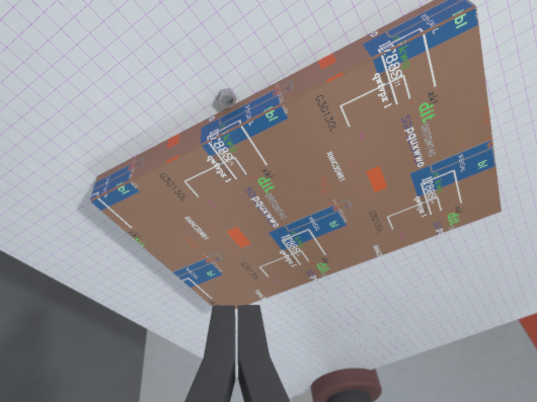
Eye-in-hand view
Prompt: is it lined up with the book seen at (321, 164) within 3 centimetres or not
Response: no

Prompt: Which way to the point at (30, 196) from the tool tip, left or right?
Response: left

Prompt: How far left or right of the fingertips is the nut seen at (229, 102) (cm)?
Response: 0.3 centimetres to the left

